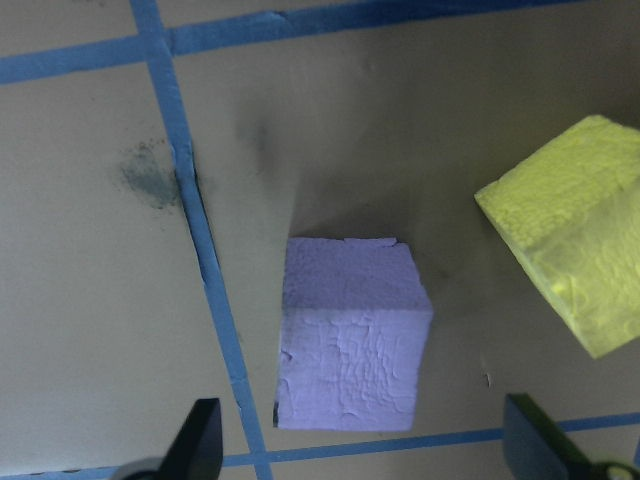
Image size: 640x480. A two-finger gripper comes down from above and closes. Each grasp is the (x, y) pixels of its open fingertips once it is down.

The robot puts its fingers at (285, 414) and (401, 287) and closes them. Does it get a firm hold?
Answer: No

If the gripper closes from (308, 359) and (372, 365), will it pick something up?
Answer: No

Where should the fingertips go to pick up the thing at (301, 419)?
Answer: [[256, 322], [431, 329]]

